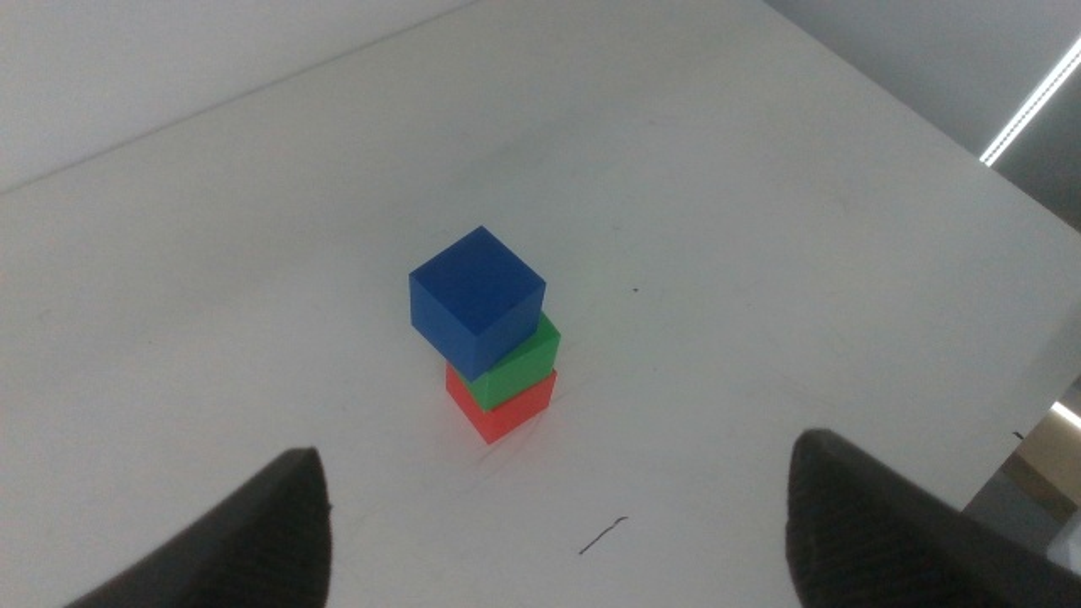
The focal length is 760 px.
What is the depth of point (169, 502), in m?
0.470
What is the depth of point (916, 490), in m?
0.095
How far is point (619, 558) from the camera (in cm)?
47.2
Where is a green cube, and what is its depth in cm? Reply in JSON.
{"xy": [519, 370], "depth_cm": 44.5}
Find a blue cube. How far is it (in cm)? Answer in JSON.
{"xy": [475, 286], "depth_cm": 40.2}
